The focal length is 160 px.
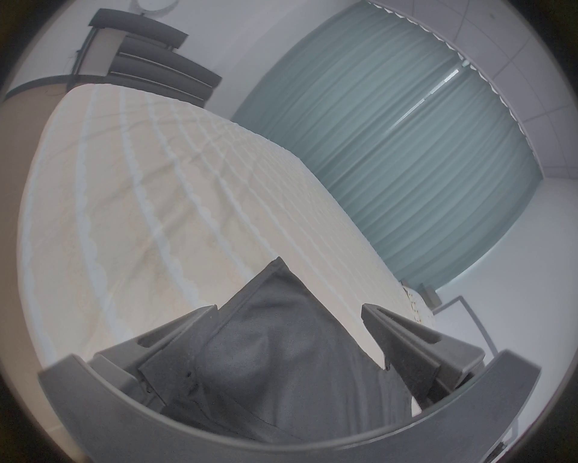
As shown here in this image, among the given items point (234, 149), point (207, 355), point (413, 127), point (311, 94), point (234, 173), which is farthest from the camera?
point (311, 94)

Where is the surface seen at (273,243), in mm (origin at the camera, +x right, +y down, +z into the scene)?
(-27, 21, 290)

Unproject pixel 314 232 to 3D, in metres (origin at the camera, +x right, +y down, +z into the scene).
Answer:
(0.080, 0.003, 0.466)

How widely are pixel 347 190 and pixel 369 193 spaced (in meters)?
0.216

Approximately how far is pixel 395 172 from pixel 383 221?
48.6 centimetres

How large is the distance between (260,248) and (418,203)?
163.4cm

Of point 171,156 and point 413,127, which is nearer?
point 171,156

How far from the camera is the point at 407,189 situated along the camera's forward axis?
1228mm

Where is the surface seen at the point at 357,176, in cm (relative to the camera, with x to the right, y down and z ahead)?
(66.6, -52.8, 138.7)

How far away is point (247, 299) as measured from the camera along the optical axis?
6.91 inches

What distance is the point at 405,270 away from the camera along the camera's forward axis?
1404mm

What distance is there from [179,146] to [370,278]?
0.760 m

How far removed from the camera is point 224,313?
0.147m

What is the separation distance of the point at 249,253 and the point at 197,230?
0.268ft

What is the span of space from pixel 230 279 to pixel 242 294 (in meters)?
0.024

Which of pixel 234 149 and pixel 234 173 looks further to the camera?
pixel 234 149

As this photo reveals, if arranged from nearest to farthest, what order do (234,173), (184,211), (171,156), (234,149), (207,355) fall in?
1. (207,355)
2. (184,211)
3. (171,156)
4. (234,173)
5. (234,149)

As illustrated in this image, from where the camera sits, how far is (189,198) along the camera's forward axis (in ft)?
0.684

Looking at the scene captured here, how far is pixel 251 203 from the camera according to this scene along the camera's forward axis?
31.9cm

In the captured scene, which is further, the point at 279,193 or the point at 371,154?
the point at 371,154

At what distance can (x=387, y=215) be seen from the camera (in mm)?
1353

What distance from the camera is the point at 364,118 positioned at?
1.222m

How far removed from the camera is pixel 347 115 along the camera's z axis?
4.191ft
